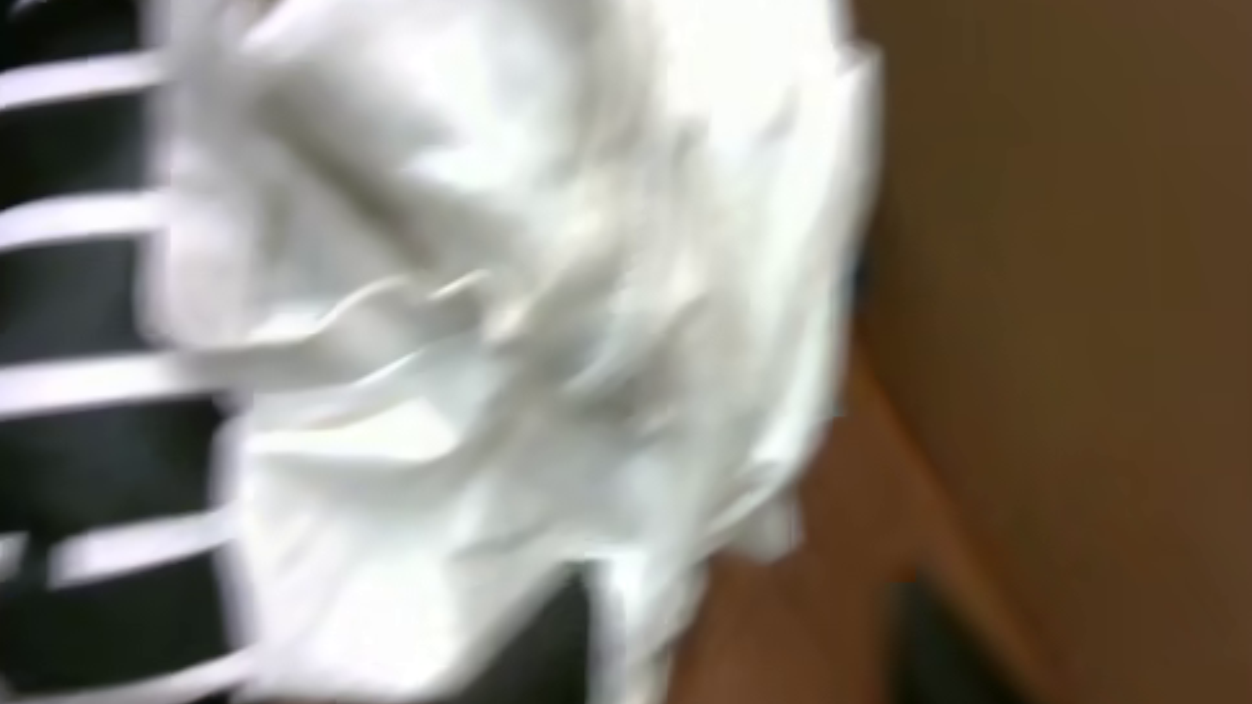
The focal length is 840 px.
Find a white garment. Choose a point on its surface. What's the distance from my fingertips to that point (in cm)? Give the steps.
Where the fingertips would meet: pixel (744, 601), depth ≈ 9.5 cm
White garment: pixel (518, 99), depth ≈ 13.0 cm
Ahead = object depth - fingertip depth = 13.0 - 9.5 = 3.5 cm
Right of the fingertips ≈ -3.5 cm
Down from the fingertips ≈ -6.5 cm
Distance = √(ahead² + right² + down²) = √(3.5² + (-3.5)² + (-6.5)²) = 8.2 cm
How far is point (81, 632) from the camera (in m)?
0.142
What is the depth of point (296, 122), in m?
0.140
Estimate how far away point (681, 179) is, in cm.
13.2
